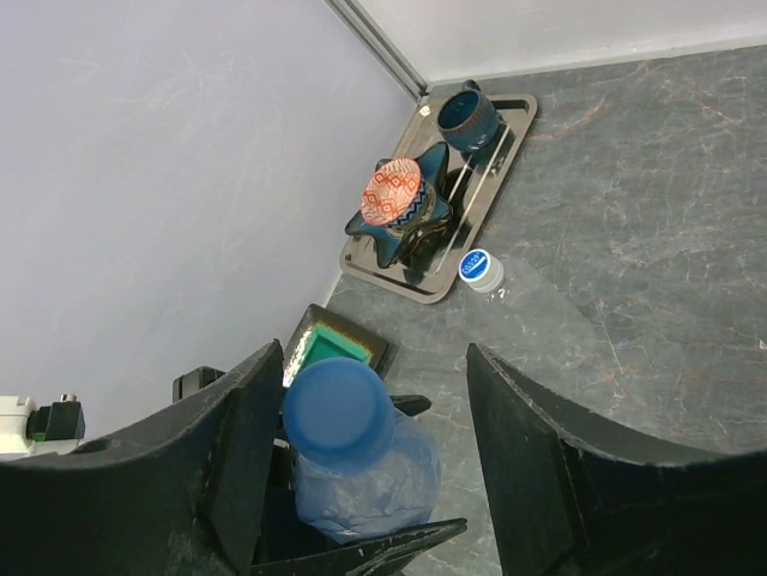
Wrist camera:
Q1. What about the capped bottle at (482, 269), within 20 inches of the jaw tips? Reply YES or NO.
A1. YES

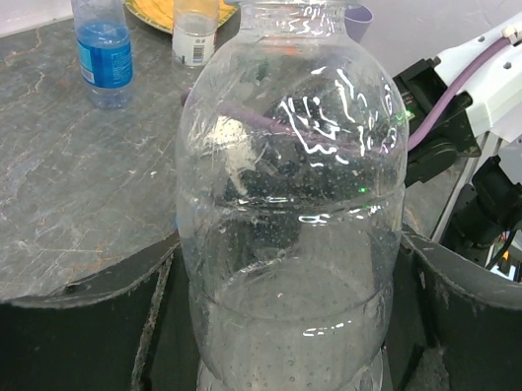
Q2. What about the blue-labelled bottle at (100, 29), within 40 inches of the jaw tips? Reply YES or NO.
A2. YES

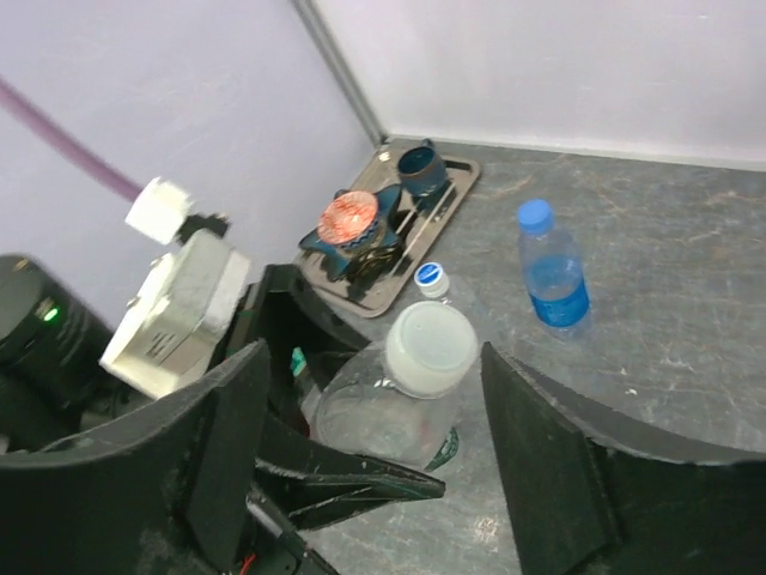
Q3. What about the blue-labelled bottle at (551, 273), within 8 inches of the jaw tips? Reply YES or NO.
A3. NO

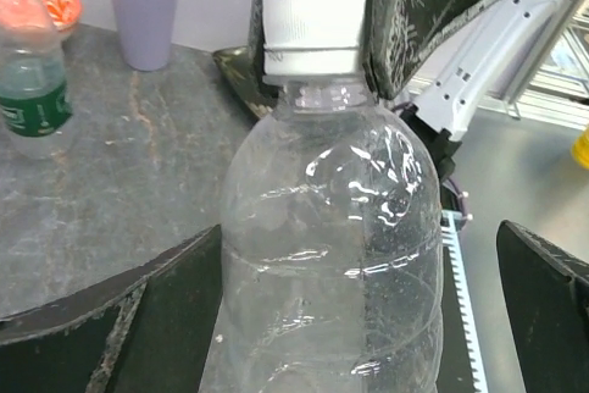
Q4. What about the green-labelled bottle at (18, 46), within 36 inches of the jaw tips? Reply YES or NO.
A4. YES

